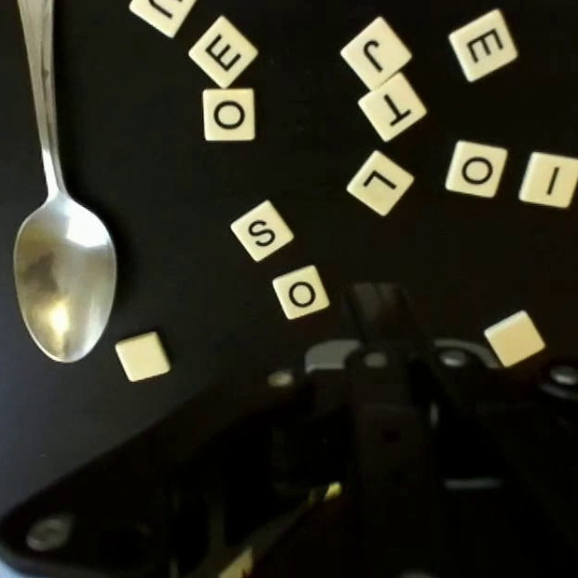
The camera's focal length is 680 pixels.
Question: the letter tile at (380, 184), width
Answer in a sentence.
Answer: That'd be about 2.0 cm.

Question: What's the straight distance from the letter tile at (380, 184) over to the spoon at (66, 280)? Tell me briefly.
Answer: Best guess: 12.9 cm.

Question: What's the depth to the spoon at (66, 280)? Answer in a sentence.
Answer: Its depth is about 27.0 cm.

